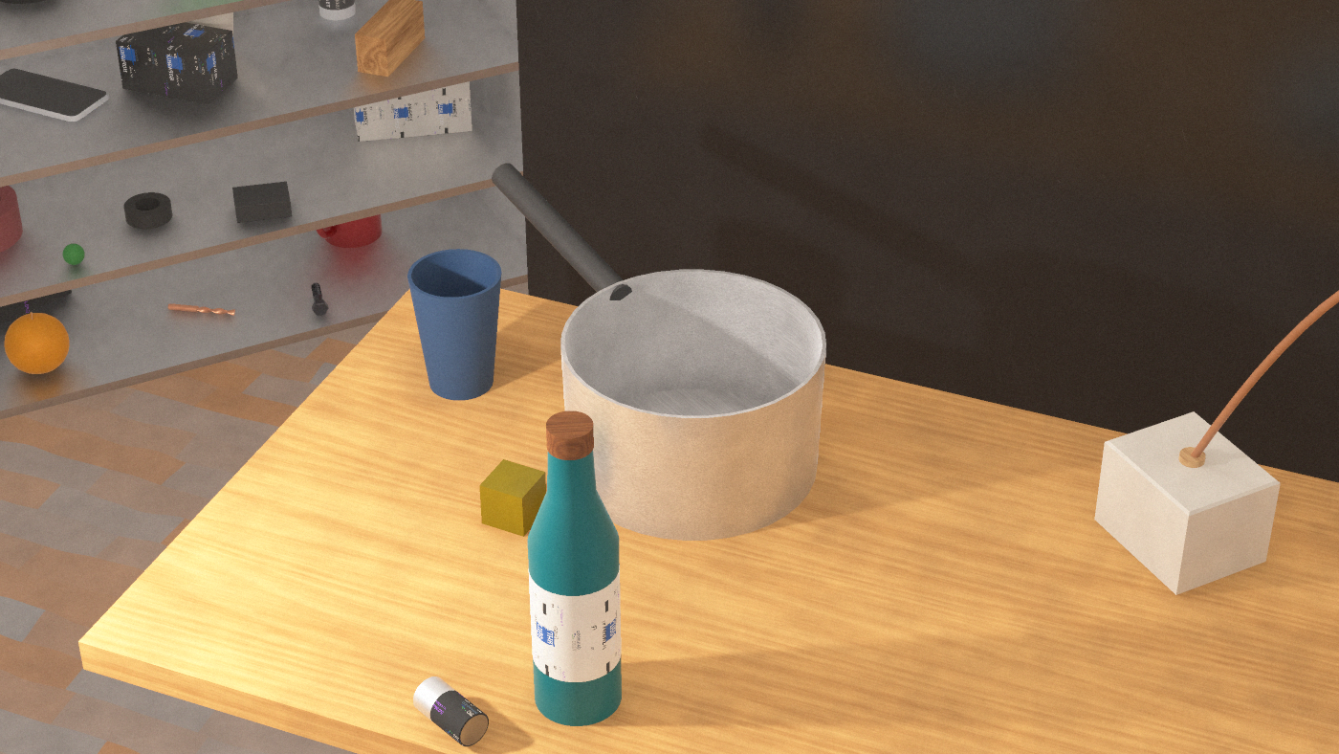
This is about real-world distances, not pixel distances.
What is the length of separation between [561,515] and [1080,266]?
0.724 meters

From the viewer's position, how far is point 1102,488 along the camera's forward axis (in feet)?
5.765

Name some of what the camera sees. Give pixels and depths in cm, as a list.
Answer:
- bottle (574, 584): 152.6 cm
- pot (688, 370): 190.6 cm

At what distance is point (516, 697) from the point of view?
162.2 cm

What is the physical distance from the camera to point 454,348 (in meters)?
1.873

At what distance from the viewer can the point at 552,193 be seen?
225.1cm

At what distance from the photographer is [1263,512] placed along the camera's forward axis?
1705mm

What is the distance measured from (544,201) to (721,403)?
217mm

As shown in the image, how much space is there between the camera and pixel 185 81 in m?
2.918

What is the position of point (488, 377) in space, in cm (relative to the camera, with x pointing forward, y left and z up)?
(191.1, 14.7, 0.0)

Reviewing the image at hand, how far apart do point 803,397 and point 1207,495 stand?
298mm

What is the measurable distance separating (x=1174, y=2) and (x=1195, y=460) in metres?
0.410

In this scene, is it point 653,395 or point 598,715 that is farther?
point 653,395

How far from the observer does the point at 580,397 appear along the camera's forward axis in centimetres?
174.0

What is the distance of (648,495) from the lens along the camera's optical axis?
68.64 inches

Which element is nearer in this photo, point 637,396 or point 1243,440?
point 637,396

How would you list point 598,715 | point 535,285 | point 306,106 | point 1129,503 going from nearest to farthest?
point 598,715
point 1129,503
point 535,285
point 306,106

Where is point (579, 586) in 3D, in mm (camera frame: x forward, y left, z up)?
(1528, 59, -135)
